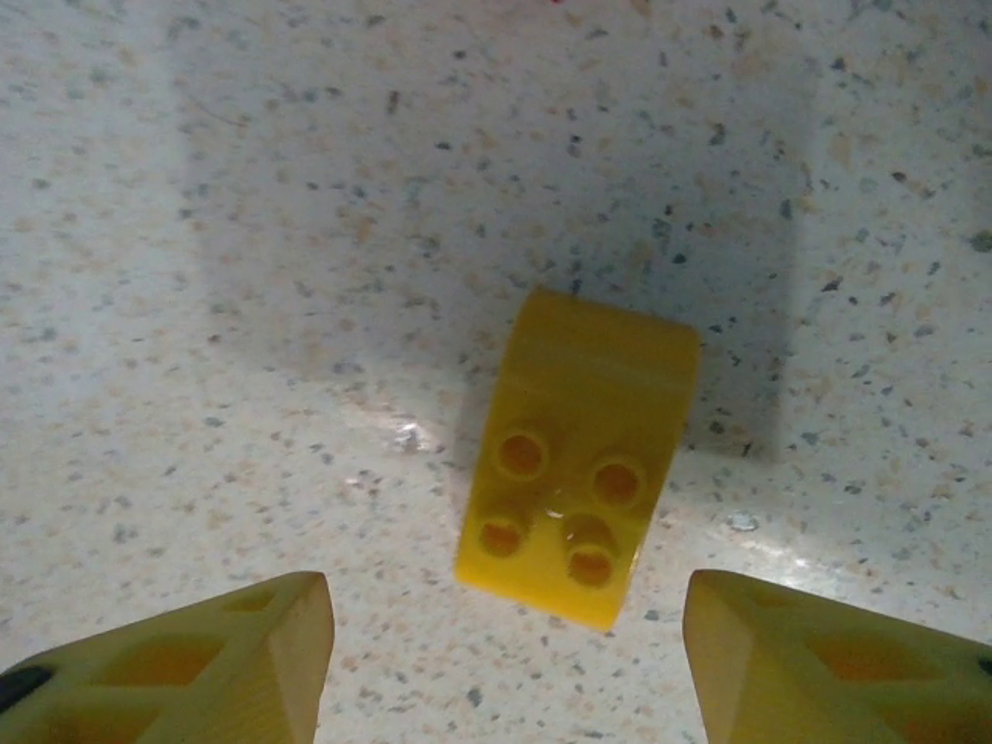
(1) Width across the yellow plastic brick, please. Measure in millimeters.
Solution: 31mm.
(2) what is distance of the yellow plastic brick to the camera
Measure in millimeters.
Solution: 102mm.
(3) If you measured the yellow plastic brick with a tape, what would you get along its longest side in millimeters?
Solution: 56mm.
